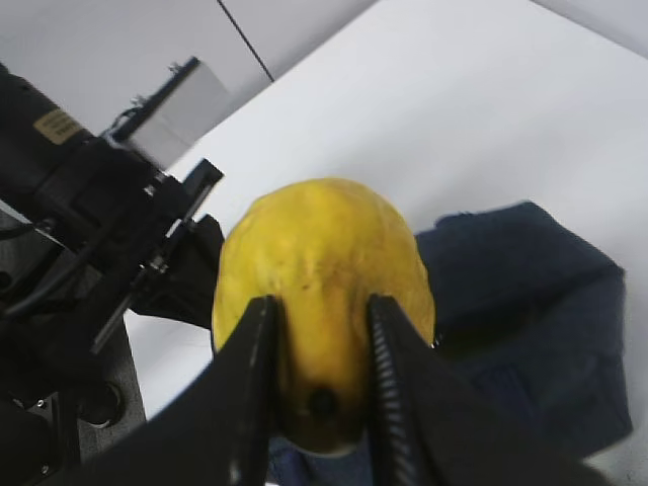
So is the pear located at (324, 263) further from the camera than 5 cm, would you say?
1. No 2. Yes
2
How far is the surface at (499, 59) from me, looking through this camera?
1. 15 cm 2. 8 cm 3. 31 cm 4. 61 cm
4
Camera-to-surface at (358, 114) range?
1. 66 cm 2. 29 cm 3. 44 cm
1
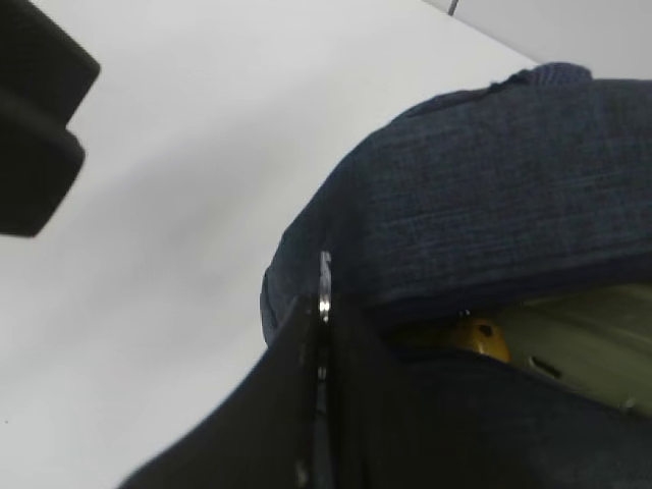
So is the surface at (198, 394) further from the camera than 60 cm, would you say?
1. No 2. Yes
1
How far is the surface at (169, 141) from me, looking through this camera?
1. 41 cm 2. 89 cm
1
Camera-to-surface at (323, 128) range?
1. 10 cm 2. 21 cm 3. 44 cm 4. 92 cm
3
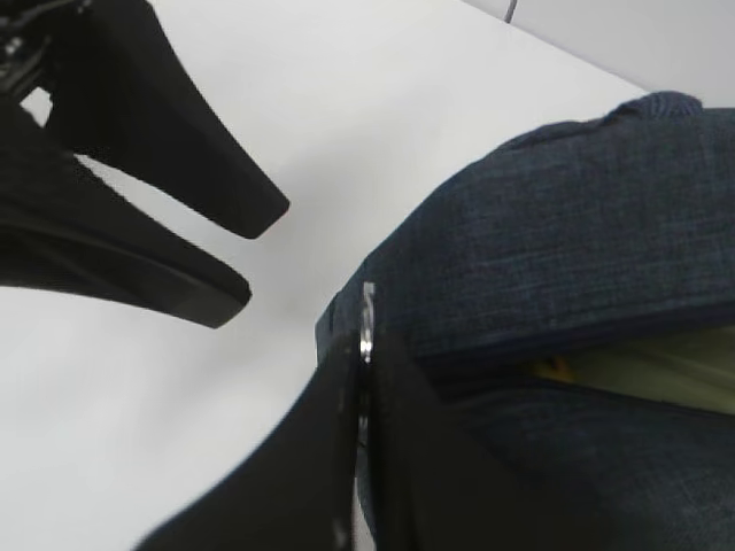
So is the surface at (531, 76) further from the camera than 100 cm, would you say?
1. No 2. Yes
1
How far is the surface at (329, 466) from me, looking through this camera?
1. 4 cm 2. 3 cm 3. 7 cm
3
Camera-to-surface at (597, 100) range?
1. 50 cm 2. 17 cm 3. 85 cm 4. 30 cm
1
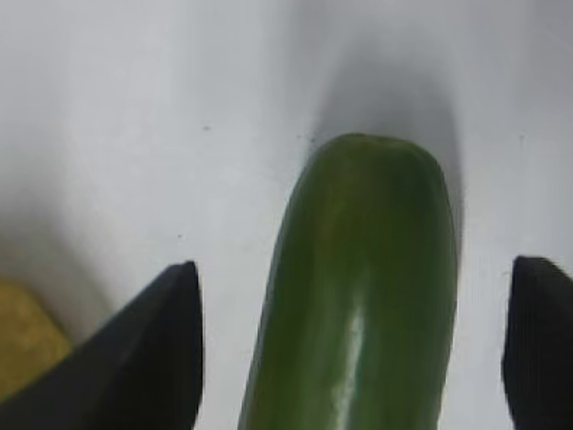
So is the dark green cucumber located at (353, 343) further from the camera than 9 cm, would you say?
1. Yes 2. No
1
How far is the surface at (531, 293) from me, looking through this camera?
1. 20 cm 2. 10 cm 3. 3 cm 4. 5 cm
2
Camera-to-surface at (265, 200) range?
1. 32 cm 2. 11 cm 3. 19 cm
3
